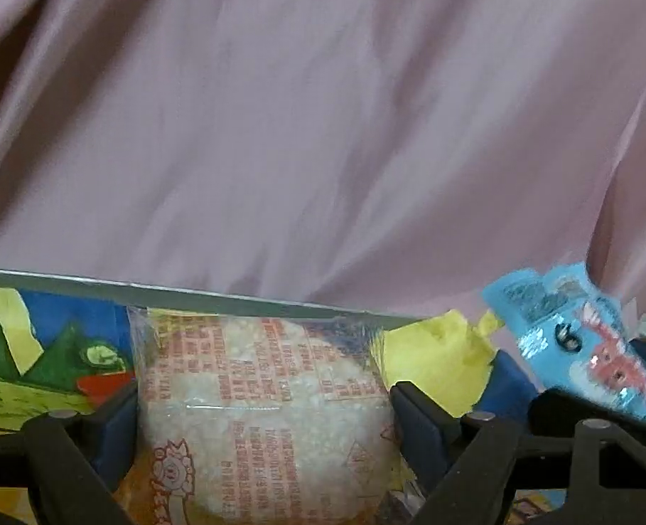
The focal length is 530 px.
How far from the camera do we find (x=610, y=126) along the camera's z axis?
1.460 feet

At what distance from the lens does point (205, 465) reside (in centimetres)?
11.3

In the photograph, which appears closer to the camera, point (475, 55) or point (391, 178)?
point (475, 55)

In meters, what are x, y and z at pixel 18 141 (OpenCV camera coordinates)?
(-0.164, -0.067, 0.251)

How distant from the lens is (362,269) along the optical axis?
0.39 m

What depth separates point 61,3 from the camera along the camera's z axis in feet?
0.55

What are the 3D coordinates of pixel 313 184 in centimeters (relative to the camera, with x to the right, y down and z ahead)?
(-0.6, -5.1, 34.7)

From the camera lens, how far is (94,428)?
0.10 metres

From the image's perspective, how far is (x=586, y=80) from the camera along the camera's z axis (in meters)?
0.37

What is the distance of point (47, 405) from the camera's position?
224mm

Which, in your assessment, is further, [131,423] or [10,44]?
[10,44]

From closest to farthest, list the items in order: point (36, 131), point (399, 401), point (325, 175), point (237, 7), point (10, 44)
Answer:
point (399, 401) → point (10, 44) → point (36, 131) → point (237, 7) → point (325, 175)

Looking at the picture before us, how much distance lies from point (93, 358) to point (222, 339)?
0.16 m

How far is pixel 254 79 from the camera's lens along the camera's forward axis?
0.32 m

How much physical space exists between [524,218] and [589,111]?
11.3cm

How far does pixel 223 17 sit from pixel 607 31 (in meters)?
0.28

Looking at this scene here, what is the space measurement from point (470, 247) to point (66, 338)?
31.7cm

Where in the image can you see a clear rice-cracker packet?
(264, 415)
